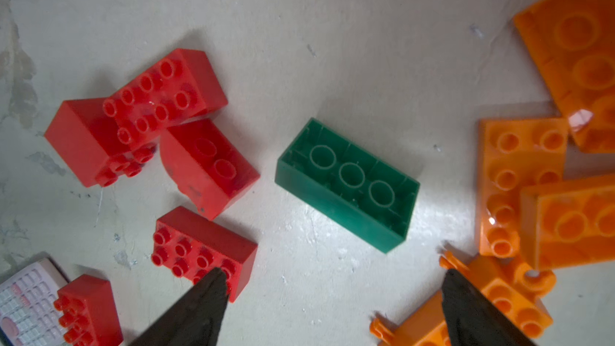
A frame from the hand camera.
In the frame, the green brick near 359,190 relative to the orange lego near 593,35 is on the left.
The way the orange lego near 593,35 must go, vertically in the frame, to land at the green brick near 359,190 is down.
